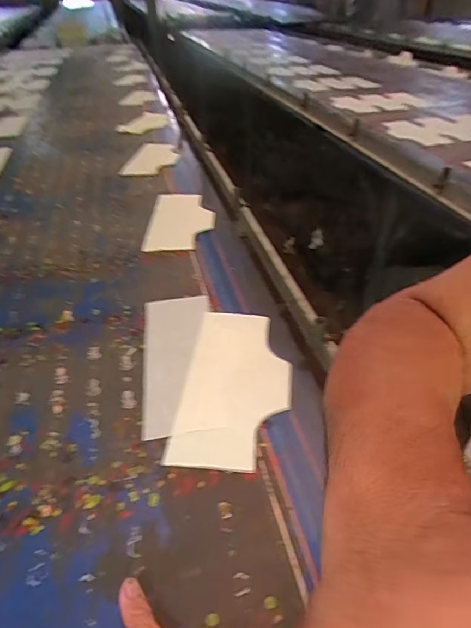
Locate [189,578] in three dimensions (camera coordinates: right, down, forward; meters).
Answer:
(-0.047, 0.268, 0.419)

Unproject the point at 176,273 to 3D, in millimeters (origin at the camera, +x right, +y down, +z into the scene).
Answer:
(-121, -83, 853)

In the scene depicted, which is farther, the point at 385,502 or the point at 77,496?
the point at 77,496

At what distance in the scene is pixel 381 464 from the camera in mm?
183

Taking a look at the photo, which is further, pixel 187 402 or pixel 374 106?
pixel 374 106

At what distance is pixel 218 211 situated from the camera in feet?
3.679

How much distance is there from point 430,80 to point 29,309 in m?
2.414

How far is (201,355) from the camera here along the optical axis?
660 mm

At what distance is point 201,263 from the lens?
878 mm

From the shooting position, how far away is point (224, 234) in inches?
39.40

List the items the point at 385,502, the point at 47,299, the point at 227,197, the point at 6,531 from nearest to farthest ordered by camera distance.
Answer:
the point at 385,502 → the point at 6,531 → the point at 47,299 → the point at 227,197

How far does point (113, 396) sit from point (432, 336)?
1.514ft

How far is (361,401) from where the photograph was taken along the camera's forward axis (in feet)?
0.784

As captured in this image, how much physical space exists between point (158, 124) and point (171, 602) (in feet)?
6.235

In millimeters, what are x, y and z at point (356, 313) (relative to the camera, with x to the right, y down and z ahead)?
(598, -1, 2037)

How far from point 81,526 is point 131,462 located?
89 millimetres

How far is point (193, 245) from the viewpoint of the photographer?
0.936 metres

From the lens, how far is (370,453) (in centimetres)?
19.0

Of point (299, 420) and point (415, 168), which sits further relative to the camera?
point (415, 168)

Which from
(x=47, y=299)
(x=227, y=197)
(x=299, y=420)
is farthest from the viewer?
(x=227, y=197)

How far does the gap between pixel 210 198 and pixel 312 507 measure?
93.1 cm

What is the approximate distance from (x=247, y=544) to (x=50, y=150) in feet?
5.187

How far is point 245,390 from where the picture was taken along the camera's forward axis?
60.6 centimetres
